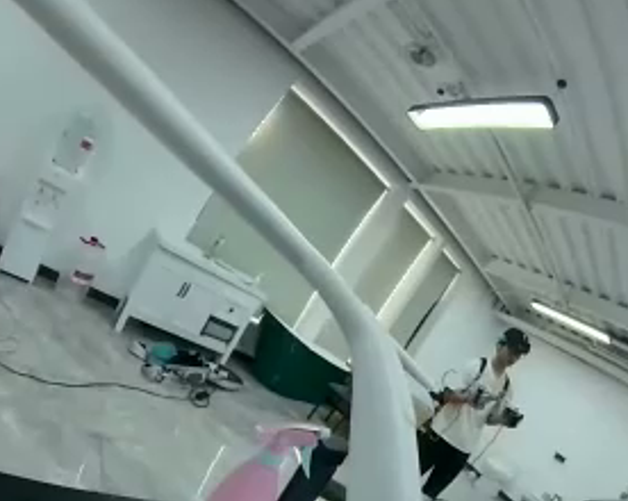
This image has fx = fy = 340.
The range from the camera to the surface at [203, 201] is 324.4 centimetres.
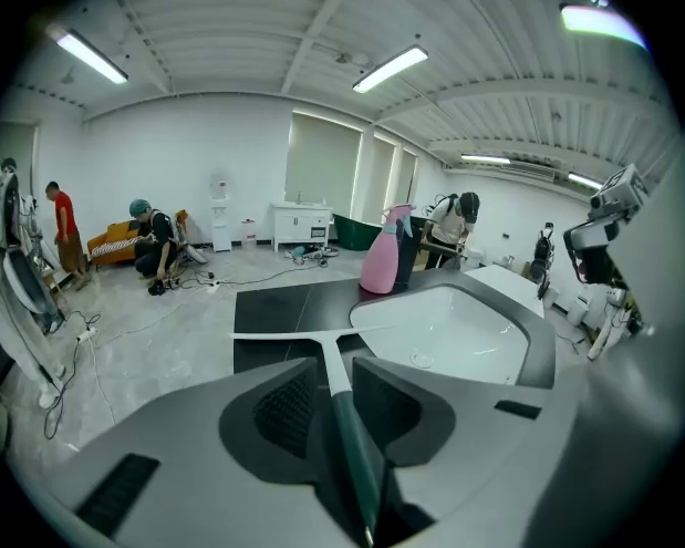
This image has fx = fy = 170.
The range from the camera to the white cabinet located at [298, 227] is 276.1 centimetres.
